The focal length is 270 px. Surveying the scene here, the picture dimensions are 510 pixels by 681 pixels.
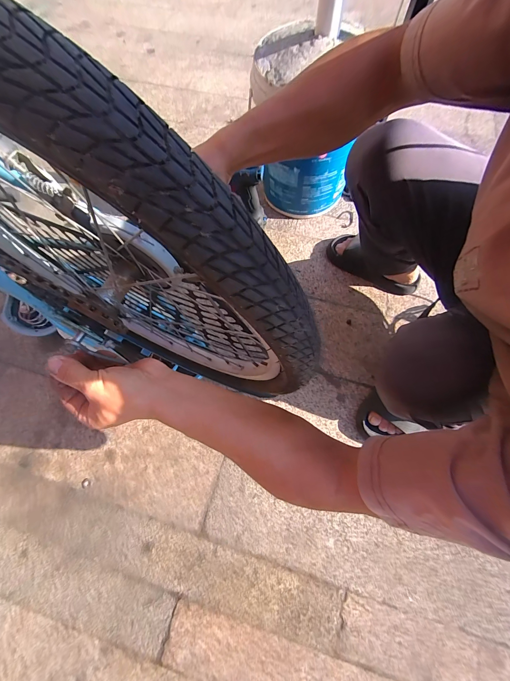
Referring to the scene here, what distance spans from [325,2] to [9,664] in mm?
1317

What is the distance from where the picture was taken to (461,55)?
22.7 cm

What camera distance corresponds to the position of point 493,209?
22.9 centimetres

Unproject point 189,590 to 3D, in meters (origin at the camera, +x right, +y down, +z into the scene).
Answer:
(-0.124, 0.471, 0.506)

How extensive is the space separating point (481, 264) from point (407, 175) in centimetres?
20.5

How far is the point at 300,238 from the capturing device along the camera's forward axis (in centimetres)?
79.1

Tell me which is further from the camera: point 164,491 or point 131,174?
point 164,491

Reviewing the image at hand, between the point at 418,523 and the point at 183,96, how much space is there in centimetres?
138.6

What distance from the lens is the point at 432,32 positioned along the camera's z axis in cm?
23.7

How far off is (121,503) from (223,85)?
1428 mm

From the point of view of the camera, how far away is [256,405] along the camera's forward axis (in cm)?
30.2

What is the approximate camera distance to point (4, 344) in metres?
0.684

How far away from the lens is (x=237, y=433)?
270 mm

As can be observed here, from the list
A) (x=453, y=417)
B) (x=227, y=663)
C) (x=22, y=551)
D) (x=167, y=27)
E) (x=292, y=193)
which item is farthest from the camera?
(x=167, y=27)

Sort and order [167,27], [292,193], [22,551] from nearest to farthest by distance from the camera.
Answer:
[22,551] → [292,193] → [167,27]

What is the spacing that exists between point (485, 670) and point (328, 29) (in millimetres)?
1182

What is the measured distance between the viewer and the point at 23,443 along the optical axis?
23.88 inches

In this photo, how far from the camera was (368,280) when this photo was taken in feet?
2.397

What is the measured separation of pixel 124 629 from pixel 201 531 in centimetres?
20.0

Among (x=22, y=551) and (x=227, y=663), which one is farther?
(x=22, y=551)

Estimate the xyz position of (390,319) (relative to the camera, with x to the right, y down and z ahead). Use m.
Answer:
(0.353, -0.055, 0.700)

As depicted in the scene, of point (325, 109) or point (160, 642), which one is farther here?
point (160, 642)

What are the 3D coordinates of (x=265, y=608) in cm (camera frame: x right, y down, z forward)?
(1.9, 49.6, 49.6)
